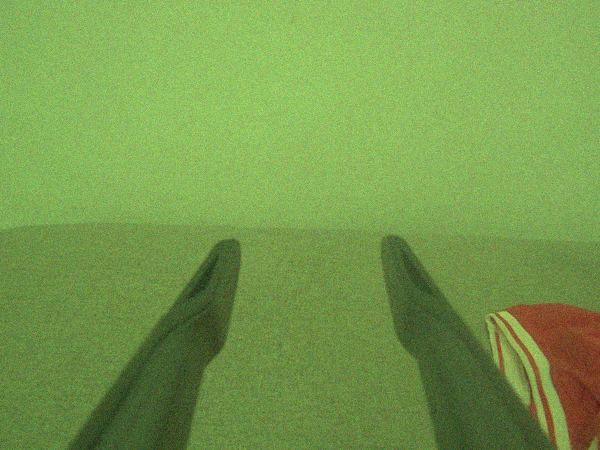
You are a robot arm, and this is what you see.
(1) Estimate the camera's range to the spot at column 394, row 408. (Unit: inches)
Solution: 9.2
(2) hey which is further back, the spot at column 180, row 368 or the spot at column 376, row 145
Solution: spot at column 376, row 145
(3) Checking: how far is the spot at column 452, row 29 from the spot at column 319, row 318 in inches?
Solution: 18.6
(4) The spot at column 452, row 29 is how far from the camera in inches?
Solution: 19.9
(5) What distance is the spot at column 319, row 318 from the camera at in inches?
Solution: 12.0
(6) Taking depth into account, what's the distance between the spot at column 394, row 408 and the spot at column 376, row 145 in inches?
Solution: 17.2
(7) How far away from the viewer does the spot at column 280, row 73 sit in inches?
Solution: 21.2
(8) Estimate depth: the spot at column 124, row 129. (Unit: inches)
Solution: 22.8
